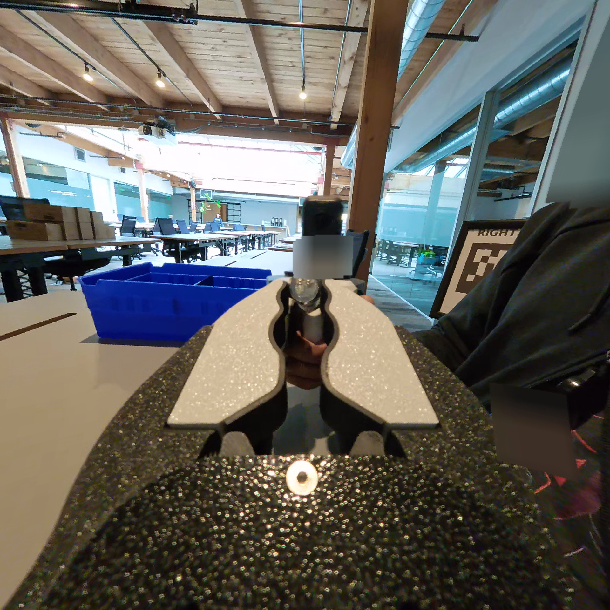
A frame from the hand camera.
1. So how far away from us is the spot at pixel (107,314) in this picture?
About 16 inches
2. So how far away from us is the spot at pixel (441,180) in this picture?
About 160 inches
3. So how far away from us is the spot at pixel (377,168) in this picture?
About 63 inches
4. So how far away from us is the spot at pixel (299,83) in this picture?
About 169 inches
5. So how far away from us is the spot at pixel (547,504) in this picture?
About 8 inches
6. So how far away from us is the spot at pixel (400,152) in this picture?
About 179 inches
